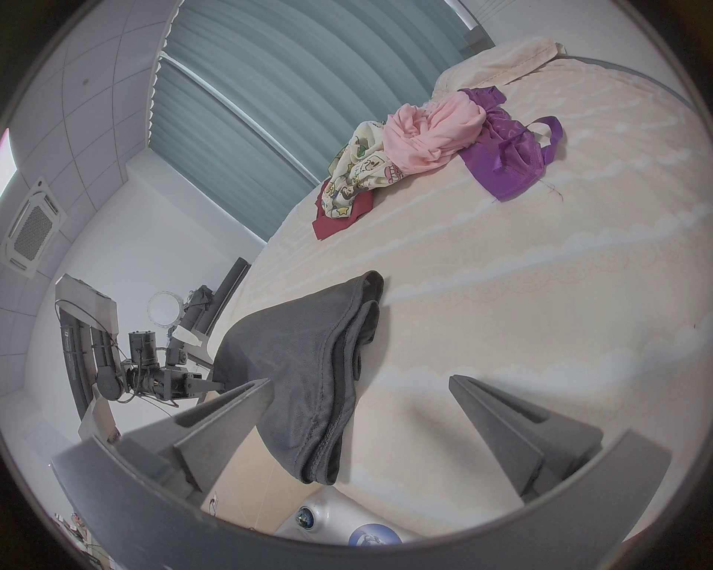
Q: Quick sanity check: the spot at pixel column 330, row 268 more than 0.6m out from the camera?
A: No
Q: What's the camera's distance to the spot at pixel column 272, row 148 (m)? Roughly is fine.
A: About 1.54m
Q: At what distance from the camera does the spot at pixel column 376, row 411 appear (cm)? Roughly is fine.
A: About 12cm
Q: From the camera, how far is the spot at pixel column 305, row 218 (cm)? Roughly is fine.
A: About 83cm
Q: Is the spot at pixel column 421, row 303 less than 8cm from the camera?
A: No
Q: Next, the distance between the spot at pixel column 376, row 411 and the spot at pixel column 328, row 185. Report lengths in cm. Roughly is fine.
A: About 38cm
